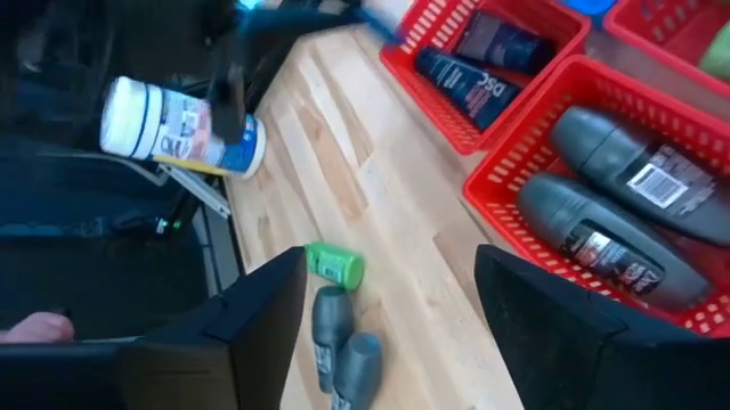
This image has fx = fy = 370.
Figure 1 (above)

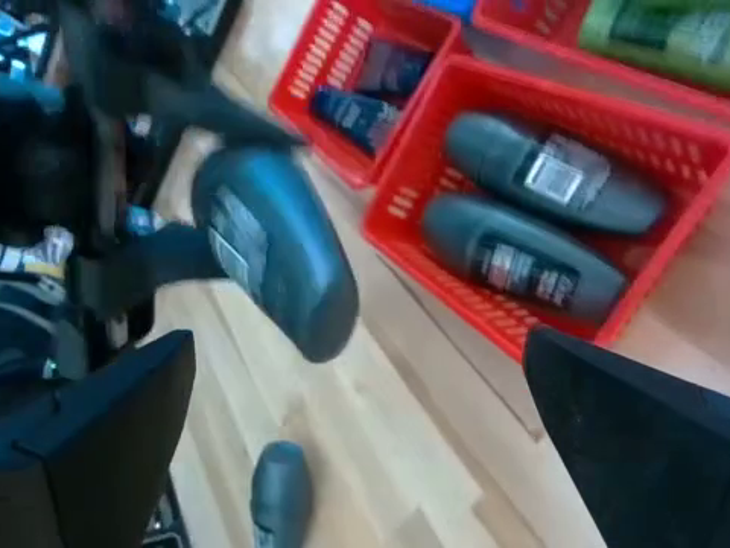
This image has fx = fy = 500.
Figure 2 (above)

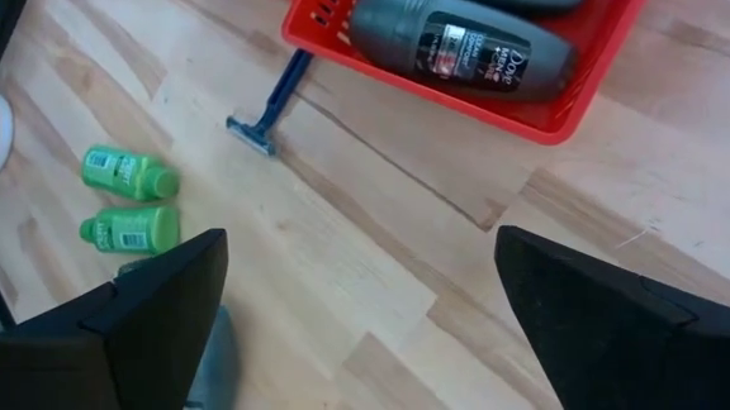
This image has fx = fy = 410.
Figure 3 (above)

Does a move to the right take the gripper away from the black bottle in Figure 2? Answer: No
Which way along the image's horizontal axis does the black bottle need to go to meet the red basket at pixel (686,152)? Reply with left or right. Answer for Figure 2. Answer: Right
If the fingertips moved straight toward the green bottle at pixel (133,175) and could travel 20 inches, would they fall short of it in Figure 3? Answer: No
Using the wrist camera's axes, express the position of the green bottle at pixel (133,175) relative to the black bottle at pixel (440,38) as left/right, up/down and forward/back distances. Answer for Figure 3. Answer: Left: 8.1 inches, down: 2.5 inches and forward: 4.8 inches
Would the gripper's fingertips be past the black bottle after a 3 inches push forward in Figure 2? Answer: No
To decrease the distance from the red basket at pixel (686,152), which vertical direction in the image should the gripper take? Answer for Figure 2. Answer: Up
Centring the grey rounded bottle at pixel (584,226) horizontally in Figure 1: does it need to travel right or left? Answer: Left
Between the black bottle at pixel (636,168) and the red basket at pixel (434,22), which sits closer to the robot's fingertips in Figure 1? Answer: The black bottle
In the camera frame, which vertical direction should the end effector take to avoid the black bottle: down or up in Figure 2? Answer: Down
